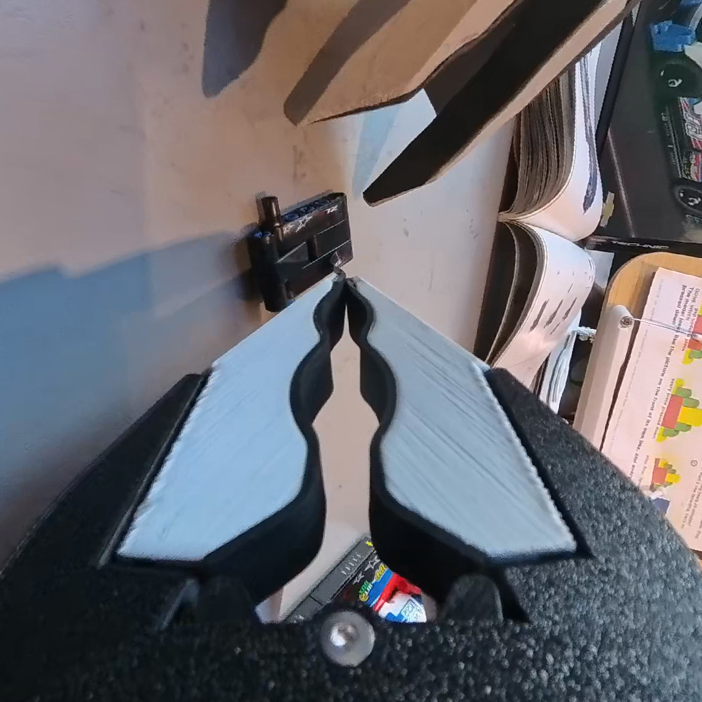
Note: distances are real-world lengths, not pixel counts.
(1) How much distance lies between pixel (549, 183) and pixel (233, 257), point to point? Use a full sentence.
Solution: The real-world distance between pixel (549, 183) and pixel (233, 257) is approximately 24.2cm.
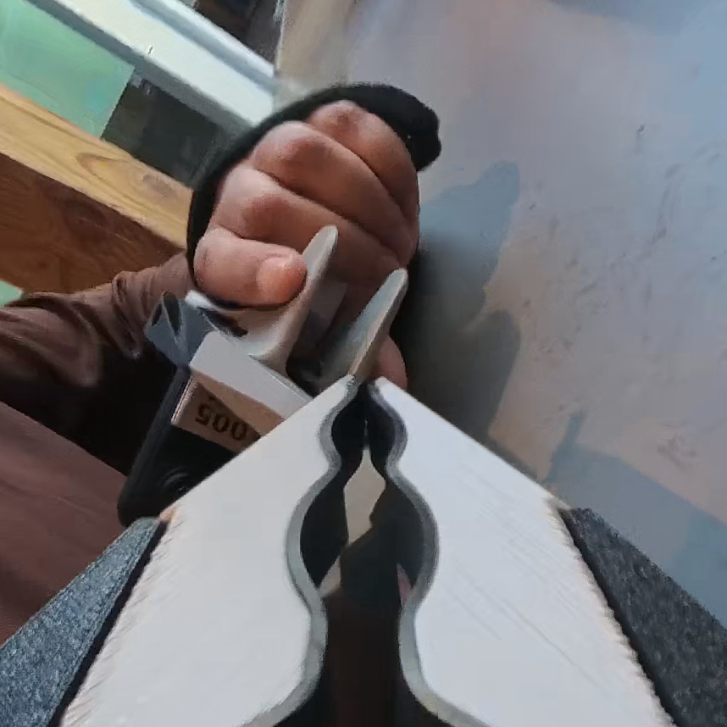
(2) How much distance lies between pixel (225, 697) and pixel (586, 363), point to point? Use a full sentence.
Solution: The real-world distance between pixel (225, 697) and pixel (586, 363) is approximately 16.6cm.
